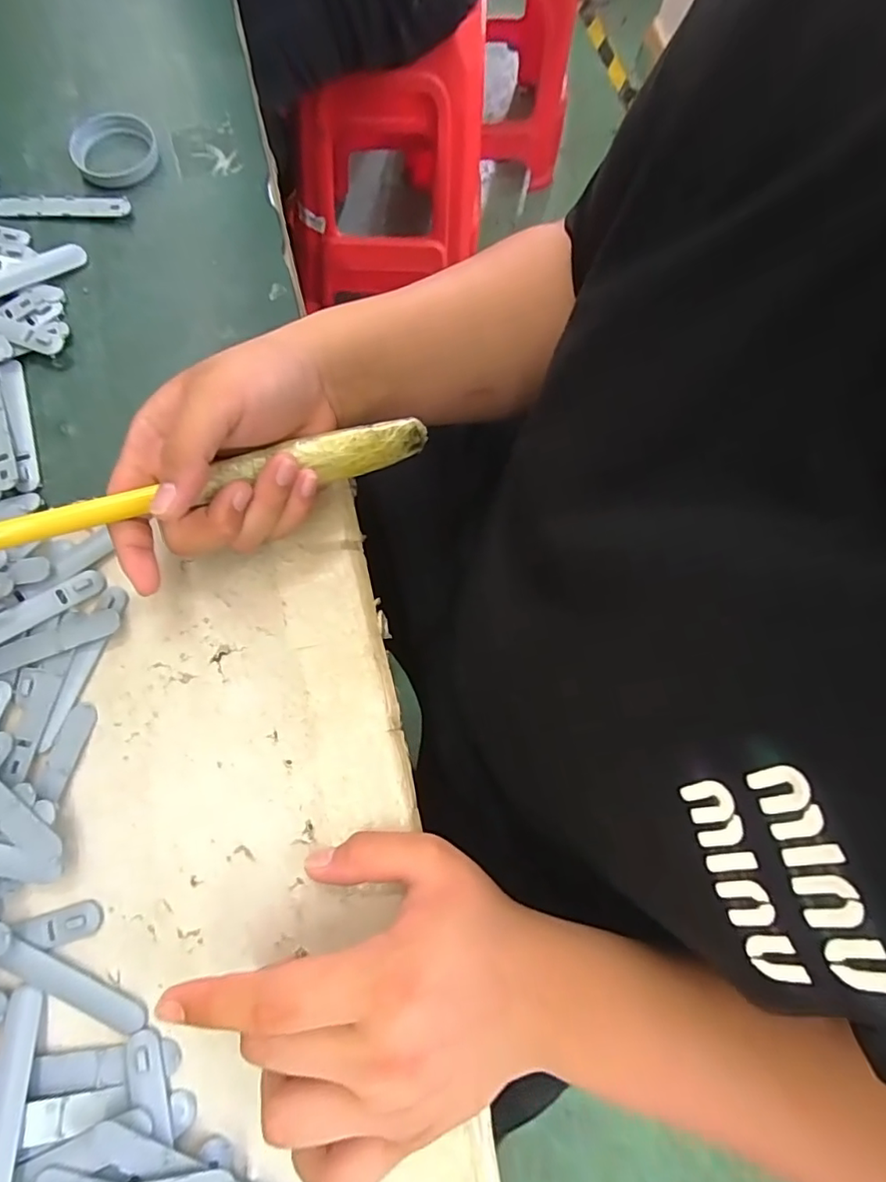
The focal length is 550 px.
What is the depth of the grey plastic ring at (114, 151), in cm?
39.4
